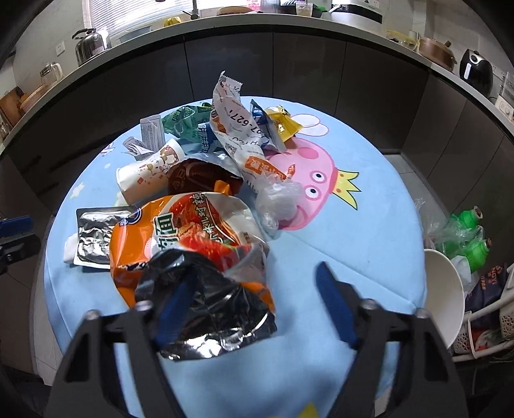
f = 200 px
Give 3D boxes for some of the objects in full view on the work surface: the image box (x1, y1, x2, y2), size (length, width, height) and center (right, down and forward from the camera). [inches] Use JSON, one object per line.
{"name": "crumpled clear plastic bag", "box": [255, 172, 303, 237], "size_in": [1.6, 1.6, 1.5], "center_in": [0.7, 0.0, 7.0]}

